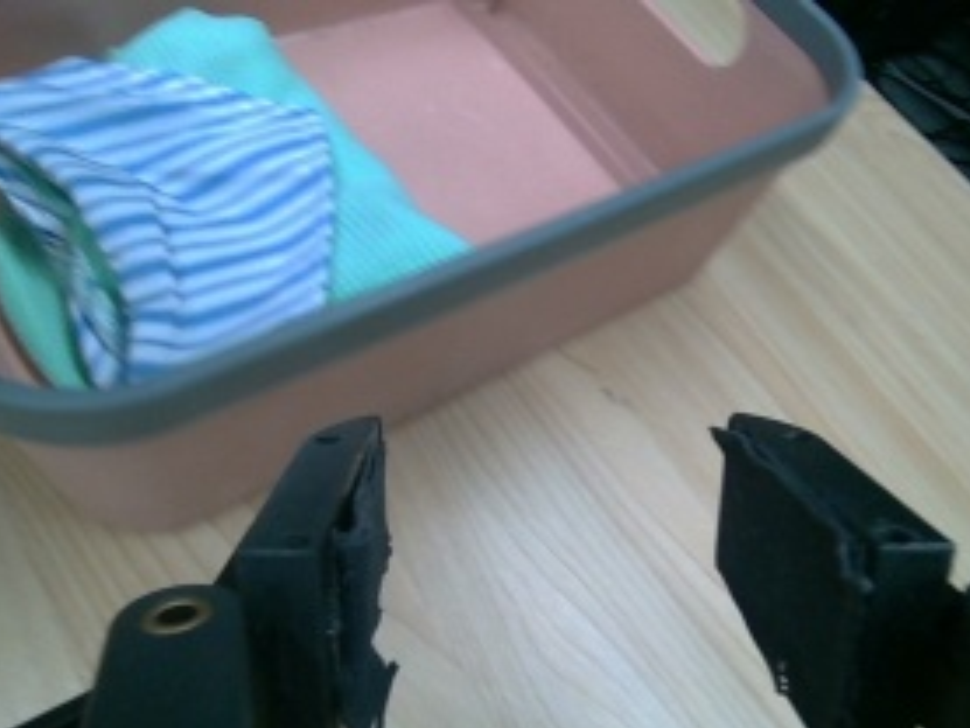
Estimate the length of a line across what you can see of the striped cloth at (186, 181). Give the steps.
Physical size ≈ 9.3 cm
Edge pixels: (40, 240), (323, 127)
Apparent size = √((323 − 40)² + (240 − 127)²) = 305 px
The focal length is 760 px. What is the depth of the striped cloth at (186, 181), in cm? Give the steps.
Depth = focal length × physical size / apparent size = 760 × 9.3 / 305 = 23.2 cm
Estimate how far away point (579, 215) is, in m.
0.180
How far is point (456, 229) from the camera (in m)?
0.284
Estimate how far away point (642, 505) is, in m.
0.249
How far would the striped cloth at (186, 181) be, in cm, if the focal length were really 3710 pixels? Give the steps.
Depth = focal length × physical size / apparent size = 3710 × 9.3 / 305 = 113.1 cm
